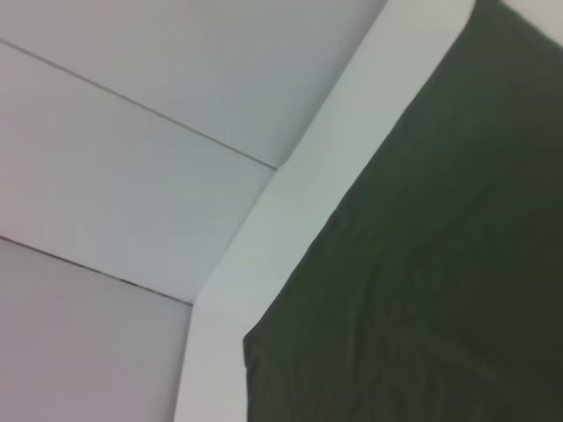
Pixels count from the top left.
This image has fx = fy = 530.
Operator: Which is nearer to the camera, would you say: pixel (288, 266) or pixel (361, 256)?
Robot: Pixel (361, 256).
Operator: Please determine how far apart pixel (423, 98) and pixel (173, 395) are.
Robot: Approx. 757 mm.
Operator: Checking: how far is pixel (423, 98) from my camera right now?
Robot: Approx. 553 mm.
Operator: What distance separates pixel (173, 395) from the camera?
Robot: Approx. 1029 mm.
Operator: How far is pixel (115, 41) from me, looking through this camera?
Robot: Approx. 823 mm.
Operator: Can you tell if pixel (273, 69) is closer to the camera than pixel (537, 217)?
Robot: Nope.
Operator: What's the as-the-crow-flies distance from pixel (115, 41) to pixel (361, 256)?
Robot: Approx. 535 mm.
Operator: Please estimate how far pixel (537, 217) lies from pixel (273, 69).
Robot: Approx. 590 mm.
